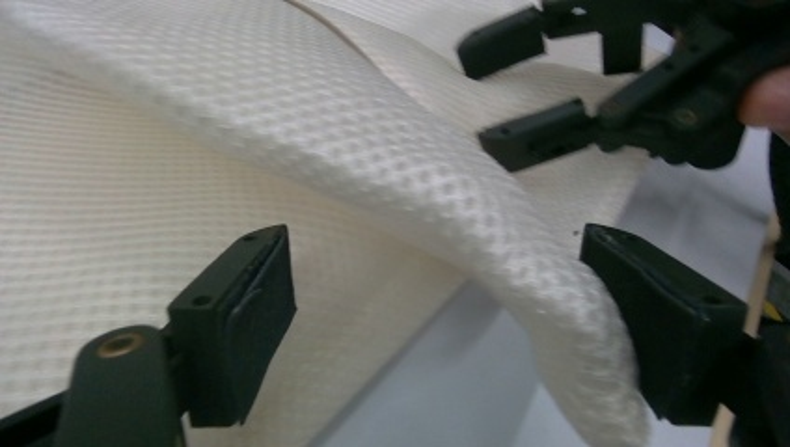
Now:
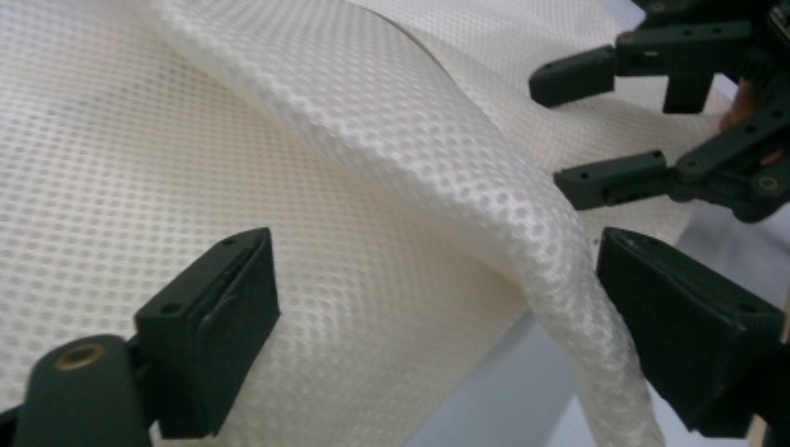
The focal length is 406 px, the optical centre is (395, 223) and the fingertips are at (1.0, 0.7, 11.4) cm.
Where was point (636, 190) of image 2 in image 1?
[560, 142]
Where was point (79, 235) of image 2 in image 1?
out of view
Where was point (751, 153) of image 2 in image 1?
[673, 92]
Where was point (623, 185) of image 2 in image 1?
[548, 138]
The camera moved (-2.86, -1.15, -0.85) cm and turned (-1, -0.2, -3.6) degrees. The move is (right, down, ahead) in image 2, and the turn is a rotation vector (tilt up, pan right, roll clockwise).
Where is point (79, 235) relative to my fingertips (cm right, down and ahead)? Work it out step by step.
In image 1: out of view, so can't triangulate
Depth ≈ 12.3 cm
Right of the camera = (x - centre x) · depth / focal length = (79 - 395) · 12.3 / 406 = -9.6 cm
Down from the camera = (y - centre y) · depth / focal length = (235 - 223) · 12.3 / 406 = 0.4 cm
From the fingertips = (right, down, depth) - fingertips = (-9.6, 0.4, 12.3) - (1.0, 0.7, 11.4) = (-10.6, -0.3, 0.9) cm
Is that point where the fingertips would close? no
